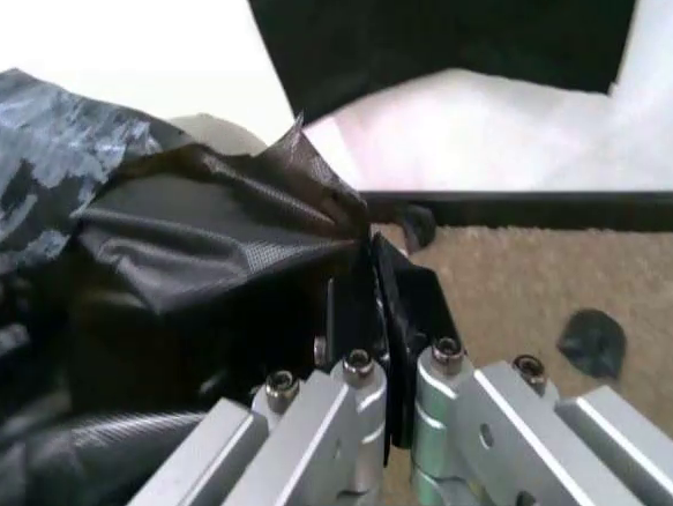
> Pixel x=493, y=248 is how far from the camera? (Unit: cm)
51.0
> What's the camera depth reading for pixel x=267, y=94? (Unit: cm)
48.2
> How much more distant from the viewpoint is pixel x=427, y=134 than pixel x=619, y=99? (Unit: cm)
9.7
